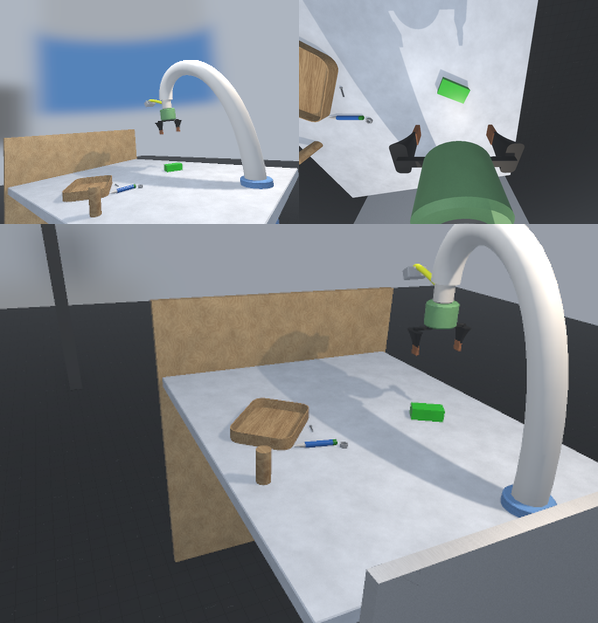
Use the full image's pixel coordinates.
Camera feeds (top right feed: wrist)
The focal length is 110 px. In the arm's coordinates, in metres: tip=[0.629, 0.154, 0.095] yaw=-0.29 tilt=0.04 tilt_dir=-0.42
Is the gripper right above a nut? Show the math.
Nut: at (370, 120)
Spot straight below the gripper: (448, 97)
Offset right in the picture ≈ -0.235 m
Offset up in the picture ≈ -0.075 m
Picture right, in the arm's axes = (cos(yaw), sin(yaw)) = (cos(-0.29), sin(-0.29)) = (0.958, -0.286)
Picture up, in the arm's axes = (-sin(yaw), cos(yaw)) = (0.286, 0.958)
Move = offset right × picture right + offset up × picture up = -0.235 × (0.958, -0.286) + (-0.075) × (0.286, 0.958) = (-0.247, -0.005) m
Goal = tip + move = (0.629, 0.154) + (-0.247, -0.005) = (0.382, 0.149) m
Length of the move = √((-0.247)² + (-0.005)²) = 0.247 m
Lined up (within 0.02 m)? 0.247 ≥ 0.02, so no
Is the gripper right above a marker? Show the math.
Marker: at (348, 117)
Spot straight below the gripper: (448, 97)
Offset right in the picture ≈ -0.291 m
Offset up in the picture ≈ -0.063 m
Picture right, in the arm's axes = (cos(yaw), sin(yaw)) = (cos(-0.29), sin(-0.29)) = (0.958, -0.286)
Picture up, in the arm's axes = (-sin(yaw), cos(yaw)) = (0.286, 0.958)
Move = offset right × picture right + offset up × picture up = -0.291 × (0.958, -0.286) + (-0.063) × (0.286, 0.958) = (-0.297, 0.023) m
Goal = tip + move = (0.629, 0.154) + (-0.297, 0.023) = (0.332, 0.177) m
Length of the move = √((-0.297)² + 0.023²) = 0.298 m
Lined up (within 0.02 m)? 0.298 ≥ 0.02, so no
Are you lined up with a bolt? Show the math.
Bolt: at (342, 91)
Spot straight below the gripper: (448, 97)
Offset right in the picture ≈ -0.283 m
Offset up in the picture ≈ 0.012 m
Picture right, in the arm's axes = (cos(yaw), sin(yaw)) = (cos(-0.29), sin(-0.29)) = (0.958, -0.286)
Picture up, in the arm's axes = (-sin(yaw), cos(yaw)) = (0.286, 0.958)
Move = offset right × picture right + offset up × picture up = -0.283 × (0.958, -0.286) + 0.012 × (0.286, 0.958) = (-0.268, 0.092) m
Goal = tip + move = (0.629, 0.154) + (-0.268, 0.092) = (0.361, 0.246) m
Length of the move = √((-0.268)² + 0.092²) = 0.283 m
Lined up (within 0.02 m)? 0.283 ≥ 0.02, so no
